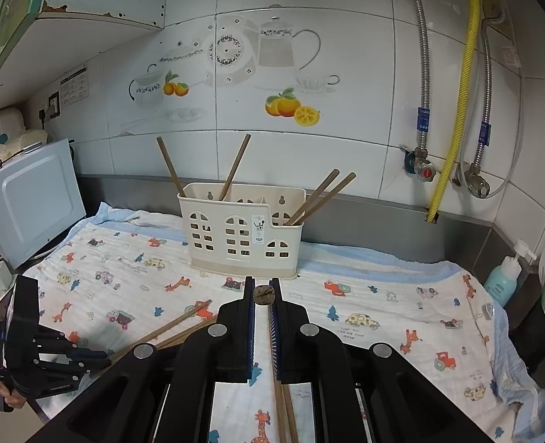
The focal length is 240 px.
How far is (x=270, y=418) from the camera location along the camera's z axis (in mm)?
195

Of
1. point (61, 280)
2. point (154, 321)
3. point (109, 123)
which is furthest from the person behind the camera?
point (109, 123)

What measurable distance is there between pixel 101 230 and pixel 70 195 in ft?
0.502

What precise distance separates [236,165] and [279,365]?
0.341 m

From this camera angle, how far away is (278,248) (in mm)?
368

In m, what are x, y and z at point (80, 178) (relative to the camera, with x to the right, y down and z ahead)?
(-0.601, -0.141, 0.558)

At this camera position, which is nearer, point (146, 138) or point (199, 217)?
point (199, 217)

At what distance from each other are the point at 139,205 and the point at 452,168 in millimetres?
726

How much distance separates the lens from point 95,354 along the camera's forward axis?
0.211 metres

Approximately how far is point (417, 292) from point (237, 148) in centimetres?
44.1

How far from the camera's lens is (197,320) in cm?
31.2

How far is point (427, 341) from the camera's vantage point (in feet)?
0.884

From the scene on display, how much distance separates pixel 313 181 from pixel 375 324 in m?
0.283

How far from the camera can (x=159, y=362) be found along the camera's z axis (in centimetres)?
5.8

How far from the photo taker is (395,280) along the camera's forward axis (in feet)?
1.290

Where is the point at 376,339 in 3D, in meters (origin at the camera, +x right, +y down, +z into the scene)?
(0.152, 0.167, 0.287)

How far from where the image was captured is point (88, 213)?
1.953 feet

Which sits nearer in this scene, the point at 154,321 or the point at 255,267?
the point at 154,321

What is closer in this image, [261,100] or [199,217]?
[199,217]

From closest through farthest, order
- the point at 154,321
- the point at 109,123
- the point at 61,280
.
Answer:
the point at 154,321, the point at 61,280, the point at 109,123

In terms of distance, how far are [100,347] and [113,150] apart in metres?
0.502

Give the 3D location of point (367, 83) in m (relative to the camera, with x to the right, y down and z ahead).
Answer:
(0.168, -0.241, 0.340)

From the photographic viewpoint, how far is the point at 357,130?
1.270 ft
